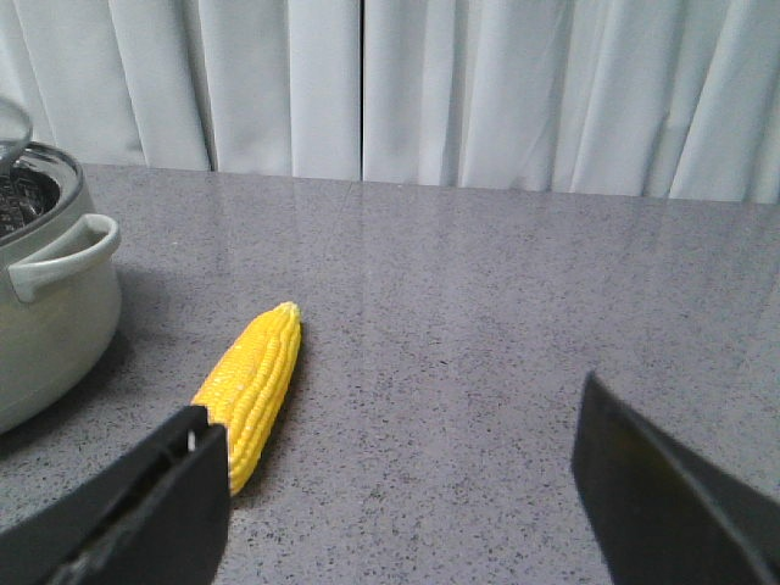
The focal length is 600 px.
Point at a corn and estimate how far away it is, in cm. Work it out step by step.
Pixel: (241, 393)
Edge pixels: (208, 376), (279, 405)
Span in the image = sqrt((279 - 208)^2 + (405 - 376)^2) = 77 px
Real span ≈ 4.8 cm
Depth = focal length * real span / span in the image = 600 * 4.8 / 77 = 37.4 cm
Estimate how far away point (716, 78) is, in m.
0.662
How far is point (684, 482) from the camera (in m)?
0.080
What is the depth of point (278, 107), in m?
0.737
